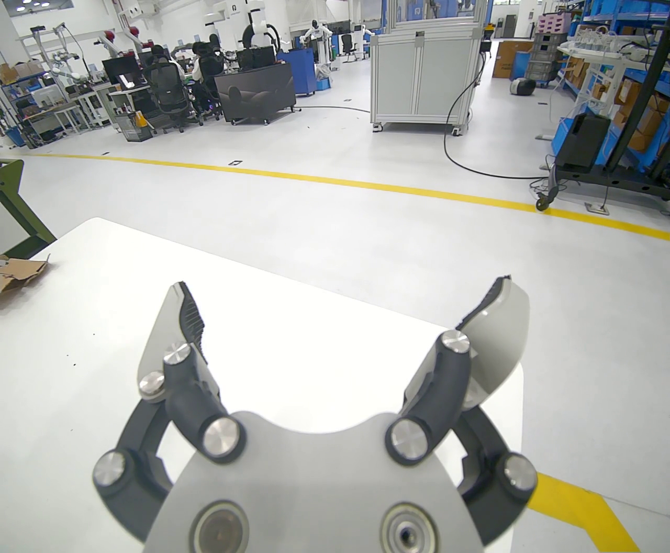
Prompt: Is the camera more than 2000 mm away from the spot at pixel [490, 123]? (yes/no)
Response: yes

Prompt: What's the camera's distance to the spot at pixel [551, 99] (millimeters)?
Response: 3388 mm

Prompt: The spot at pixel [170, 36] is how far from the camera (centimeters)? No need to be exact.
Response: 477 cm

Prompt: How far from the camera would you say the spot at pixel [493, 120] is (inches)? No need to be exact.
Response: 110 in

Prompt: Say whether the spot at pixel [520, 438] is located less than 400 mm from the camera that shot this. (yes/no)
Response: yes

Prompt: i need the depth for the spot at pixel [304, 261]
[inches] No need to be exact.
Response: 53 in

